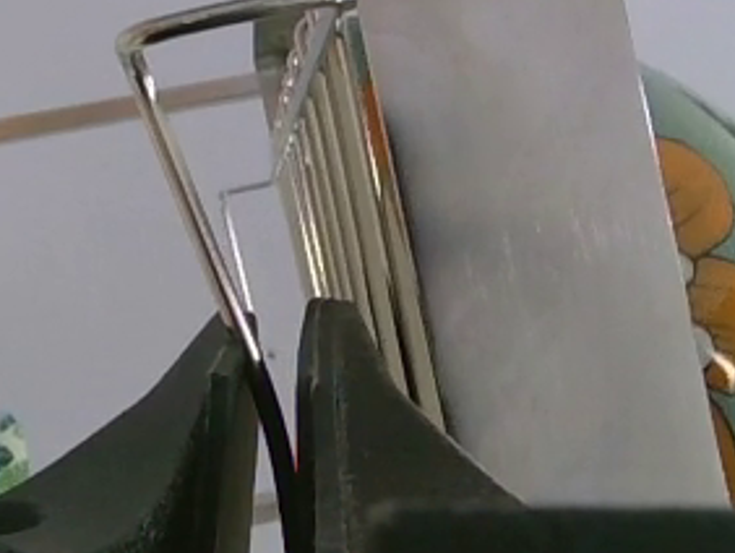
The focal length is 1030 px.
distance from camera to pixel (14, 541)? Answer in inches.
2.6in.
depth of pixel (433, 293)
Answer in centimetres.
14.6cm.
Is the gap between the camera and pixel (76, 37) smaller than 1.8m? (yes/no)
Yes.
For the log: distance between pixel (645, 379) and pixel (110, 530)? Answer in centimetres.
9.5cm.
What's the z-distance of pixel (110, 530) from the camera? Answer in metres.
0.071m.
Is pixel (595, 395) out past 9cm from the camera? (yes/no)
Yes.
